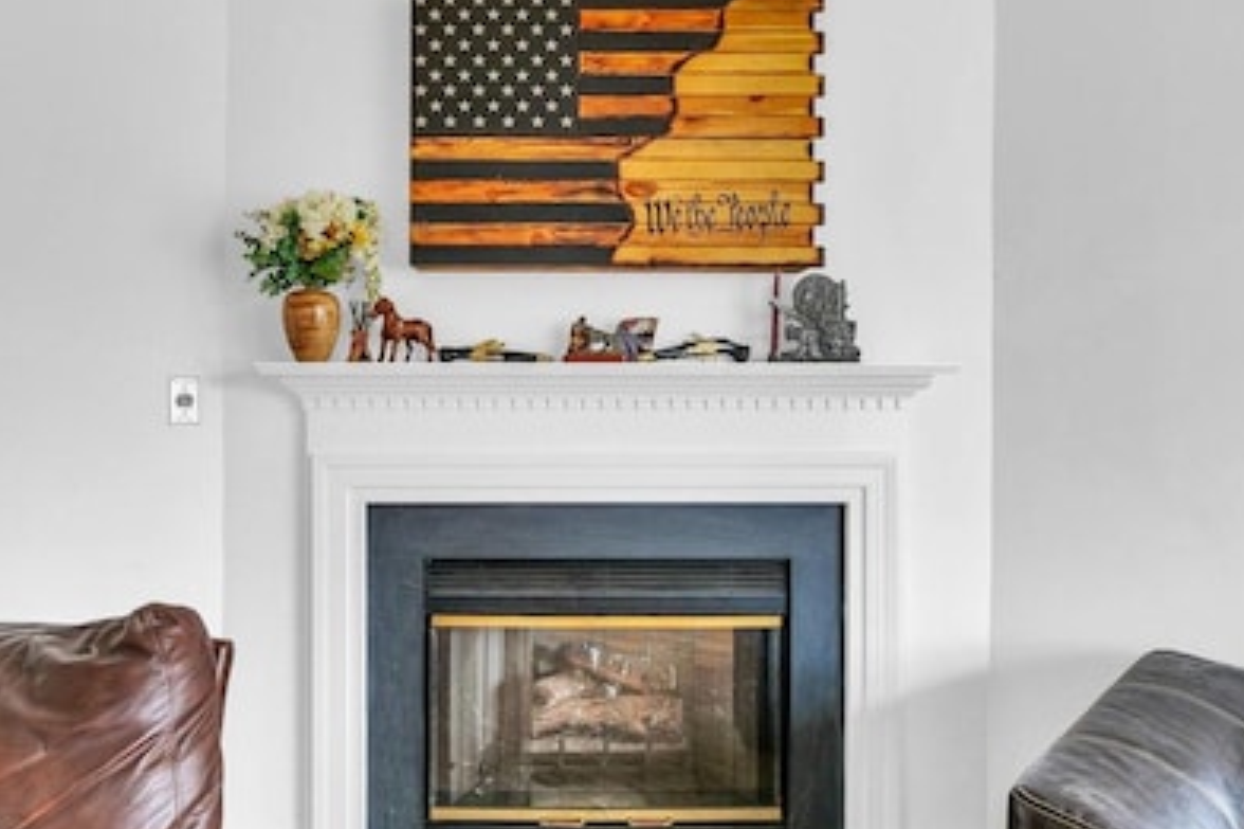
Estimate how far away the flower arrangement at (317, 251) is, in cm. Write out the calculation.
Edges: (234, 238), (382, 238)
True size ≈ 34.6 cm
Size in pixels = 382 − 234 = 148 px
Focal length ≈ 1020 px
Depth = focal length × true size / size in pixels = 1020 × 34.6 / 148 = 238.5 cm
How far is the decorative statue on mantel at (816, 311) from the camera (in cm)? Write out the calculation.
Edges: (816, 270), (816, 362)
True size ≈ 22.7 cm
Size in pixels = 362 − 270 = 92 px
Depth = focal length × true size / size in pixels = 1020 × 22.7 / 92 = 251.7 cm
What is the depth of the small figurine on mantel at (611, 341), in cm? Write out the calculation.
Edges: (567, 339), (655, 338)
True size ≈ 22.0 cm
Size in pixels = √((655 − 567)² + (339 − 338)²) = 88 px
Depth = focal length × true size / size in pixels = 1020 × 22.0 / 88 = 255.0 cm
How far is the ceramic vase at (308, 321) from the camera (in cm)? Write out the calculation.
Edges: (312, 288), (312, 363)
True size ≈ 18.0 cm
Size in pixels = 363 − 288 = 75 px
Depth = focal length × true size / size in pixels = 1020 × 18.0 / 75 = 244.8 cm
